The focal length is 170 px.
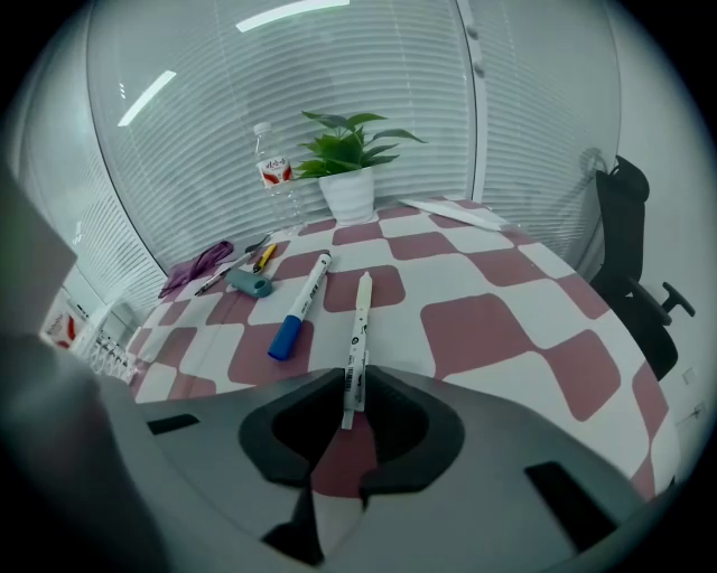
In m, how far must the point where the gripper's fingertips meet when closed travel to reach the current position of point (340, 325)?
0.046

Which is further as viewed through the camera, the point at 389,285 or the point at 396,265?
the point at 396,265

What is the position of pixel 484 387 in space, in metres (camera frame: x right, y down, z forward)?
(0.084, 0.069, 0.085)

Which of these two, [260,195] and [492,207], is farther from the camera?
[492,207]

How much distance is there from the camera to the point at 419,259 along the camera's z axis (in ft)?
0.656

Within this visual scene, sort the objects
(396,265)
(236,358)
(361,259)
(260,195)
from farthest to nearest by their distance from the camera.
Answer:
(260,195) > (361,259) > (396,265) > (236,358)

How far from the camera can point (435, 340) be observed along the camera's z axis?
120 millimetres

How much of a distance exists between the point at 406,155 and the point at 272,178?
1.008 ft

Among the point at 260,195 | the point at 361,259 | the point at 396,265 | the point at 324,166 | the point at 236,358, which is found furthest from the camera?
the point at 260,195

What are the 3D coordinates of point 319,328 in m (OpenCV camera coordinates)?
(-0.033, 0.041, 0.150)

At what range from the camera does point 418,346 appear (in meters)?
0.119

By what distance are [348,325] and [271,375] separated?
0.258 feet

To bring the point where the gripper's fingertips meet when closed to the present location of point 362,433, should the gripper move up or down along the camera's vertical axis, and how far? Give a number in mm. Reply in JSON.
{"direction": "down", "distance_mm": 41}

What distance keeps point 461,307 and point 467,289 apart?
0.085 feet

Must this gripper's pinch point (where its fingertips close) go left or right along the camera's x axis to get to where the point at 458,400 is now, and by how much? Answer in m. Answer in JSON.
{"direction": "right", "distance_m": 0.050}

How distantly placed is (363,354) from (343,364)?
1.9 centimetres

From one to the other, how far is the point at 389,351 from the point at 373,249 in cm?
15.3

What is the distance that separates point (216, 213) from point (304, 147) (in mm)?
309

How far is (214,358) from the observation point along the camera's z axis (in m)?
0.139

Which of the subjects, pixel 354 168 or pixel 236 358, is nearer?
pixel 236 358

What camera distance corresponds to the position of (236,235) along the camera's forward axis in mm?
436

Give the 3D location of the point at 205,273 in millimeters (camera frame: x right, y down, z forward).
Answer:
(-348, -23, 314)

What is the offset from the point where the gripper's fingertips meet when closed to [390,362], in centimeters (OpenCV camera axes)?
(3.2, 0.4, 0.9)

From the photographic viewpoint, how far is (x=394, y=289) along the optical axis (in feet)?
0.556

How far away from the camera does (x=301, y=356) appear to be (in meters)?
0.131

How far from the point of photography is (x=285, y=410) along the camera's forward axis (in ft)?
0.174

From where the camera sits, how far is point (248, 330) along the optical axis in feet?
0.533
